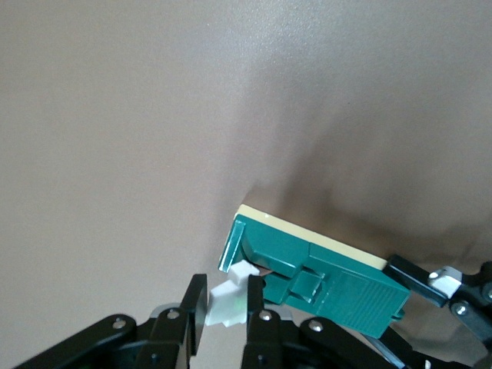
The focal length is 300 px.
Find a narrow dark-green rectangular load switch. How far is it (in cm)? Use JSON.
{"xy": [324, 277], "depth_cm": 18.4}
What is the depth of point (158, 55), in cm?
19.1
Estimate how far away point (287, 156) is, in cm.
19.5
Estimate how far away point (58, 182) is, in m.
0.241
